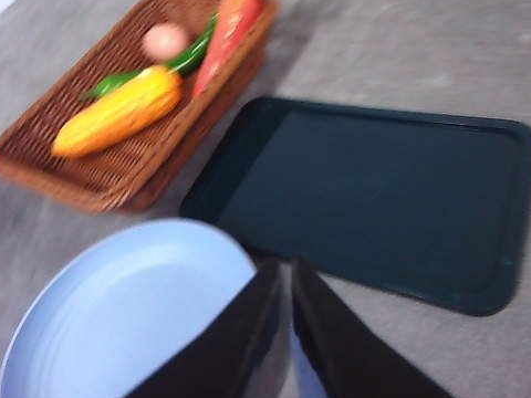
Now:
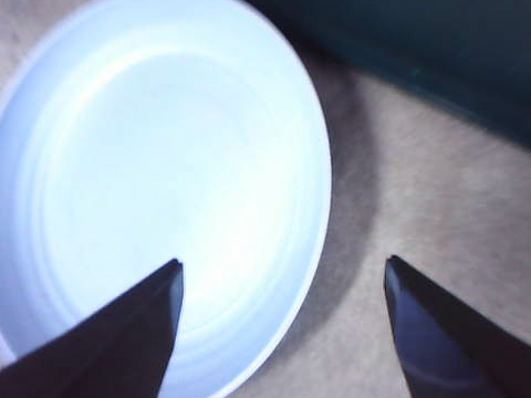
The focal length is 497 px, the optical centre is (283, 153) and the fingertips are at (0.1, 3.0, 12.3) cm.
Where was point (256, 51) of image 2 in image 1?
[216, 249]
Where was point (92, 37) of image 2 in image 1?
[104, 257]
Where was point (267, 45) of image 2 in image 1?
[220, 247]
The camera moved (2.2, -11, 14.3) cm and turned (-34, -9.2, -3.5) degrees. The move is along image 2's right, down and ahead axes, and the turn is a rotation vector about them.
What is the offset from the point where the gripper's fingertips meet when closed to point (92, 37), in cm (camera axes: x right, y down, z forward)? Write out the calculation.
Same point in image 1: (104, 257)
Lens distortion: small
With the camera's turn undone = (104, 257) rotated by (34, 9.2, 3.5) degrees = (187, -57)
Shift in x = 187 - 92 = 95 px
Pixels from centre = 187 - 283 = -96 px
Depth = (focal length * move right - pixels from centre * move ahead) / shift = (497 * 2.2 - (-96) * 14.3) / 95 = (1093.4 - (-1372.8)) / 95 = 2466.2 / 95 = 26.0 cm
Right of the camera = (x - centre x) * depth / focal length = (92 - 283) * 26.0 / 497 = -10.0 cm
Down from the camera = (y - centre y) * depth / focal length = (37 - 153) * 26.0 / 497 = -6.1 cm
From the fingertips = (right, down, depth) - fingertips = (-10.0, -6.1, 26.0) - (0.1, 3.0, 12.3) = (-10.1, -9.1, 13.7) cm
Between the fingers? no
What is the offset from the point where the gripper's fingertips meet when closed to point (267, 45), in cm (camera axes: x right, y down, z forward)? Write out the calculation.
Same point in image 1: (220, 247)
Lens distortion: small
With the camera's turn undone = (220, 247) rotated by (34, 9.2, 3.5) degrees = (305, -63)
Shift in y = -63 - 45 = -108 px
Pixels from centre = -63 - 153 = -216 px
Depth = (focal length * move down - pixels from centre * move ahead) / shift = (497 * (-11) - (-216) * 14.3) / (-108) = (-5467 - (-3088.8)) / (-108) = -2378.2 / (-108) = 22.0 cm
Right of the camera = (x - centre x) * depth / focal length = (267 - 283) * 22.0 / 497 = -0.7 cm
Down from the camera = (y - centre y) * depth / focal length = (45 - 153) * 22.0 / 497 = -4.8 cm
From the fingertips = (right, down, depth) - fingertips = (-0.7, -4.8, 22.0) - (0.1, 3.0, 12.3) = (-0.8, -7.8, 9.7) cm
Between the fingers? no
